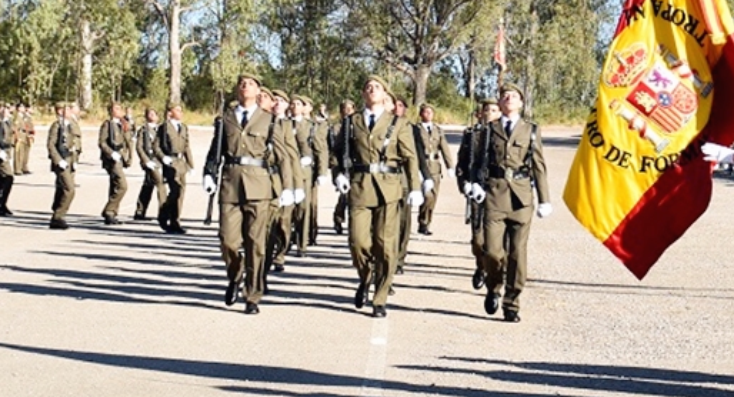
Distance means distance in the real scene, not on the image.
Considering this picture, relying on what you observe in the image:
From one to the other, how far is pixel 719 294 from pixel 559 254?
3502mm

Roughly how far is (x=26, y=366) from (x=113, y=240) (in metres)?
8.69

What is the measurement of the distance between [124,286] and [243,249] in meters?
1.74

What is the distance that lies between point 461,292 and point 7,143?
10.8 m

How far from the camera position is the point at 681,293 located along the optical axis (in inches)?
464

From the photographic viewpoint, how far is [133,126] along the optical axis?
2224cm

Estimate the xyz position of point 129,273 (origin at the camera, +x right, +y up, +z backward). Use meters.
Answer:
(-2.32, -0.73, -13.53)

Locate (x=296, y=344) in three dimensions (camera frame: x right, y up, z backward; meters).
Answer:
(-0.47, -0.99, -9.27)

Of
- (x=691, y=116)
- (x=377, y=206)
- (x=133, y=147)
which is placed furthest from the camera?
(x=133, y=147)

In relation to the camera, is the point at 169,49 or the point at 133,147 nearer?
the point at 133,147

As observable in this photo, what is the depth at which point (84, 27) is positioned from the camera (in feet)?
197

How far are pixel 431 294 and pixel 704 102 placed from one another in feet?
16.5

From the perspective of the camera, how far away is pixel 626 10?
7.58 m

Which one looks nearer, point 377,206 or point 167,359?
point 167,359

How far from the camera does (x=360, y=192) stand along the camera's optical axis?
1102 cm

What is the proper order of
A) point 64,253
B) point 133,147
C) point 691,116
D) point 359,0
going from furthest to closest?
point 359,0
point 133,147
point 64,253
point 691,116

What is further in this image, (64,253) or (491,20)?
(491,20)

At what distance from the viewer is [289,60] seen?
68.9m

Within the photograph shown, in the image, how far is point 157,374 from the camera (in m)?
8.21

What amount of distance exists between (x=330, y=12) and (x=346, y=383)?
187 ft

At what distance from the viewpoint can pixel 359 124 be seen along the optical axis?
11.2m

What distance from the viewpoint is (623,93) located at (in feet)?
24.3

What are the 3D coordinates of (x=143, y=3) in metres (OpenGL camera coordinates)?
(-9.83, 8.62, -60.15)
